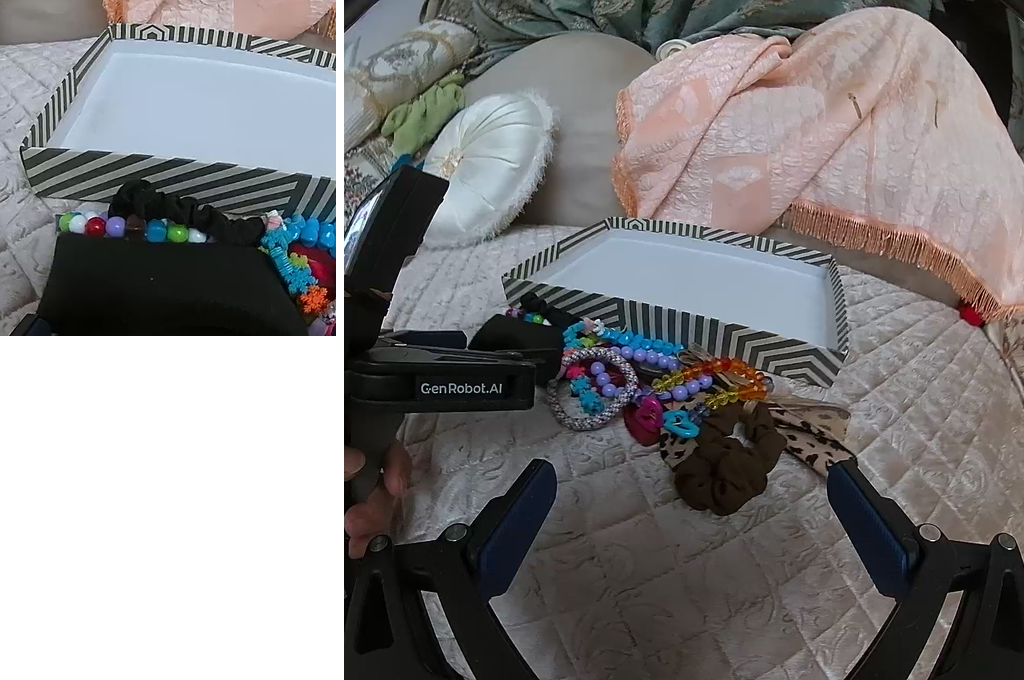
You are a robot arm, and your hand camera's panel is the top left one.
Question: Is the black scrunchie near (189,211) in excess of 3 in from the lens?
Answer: Yes.

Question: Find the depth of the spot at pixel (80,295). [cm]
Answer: Around 11.6 cm.

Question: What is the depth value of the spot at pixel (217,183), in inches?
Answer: Around 6.5 in.

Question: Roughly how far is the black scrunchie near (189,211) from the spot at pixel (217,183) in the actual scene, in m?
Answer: Around 0.027 m.

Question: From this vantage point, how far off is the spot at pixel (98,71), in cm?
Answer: Around 30.4 cm.

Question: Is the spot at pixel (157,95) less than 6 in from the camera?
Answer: No.

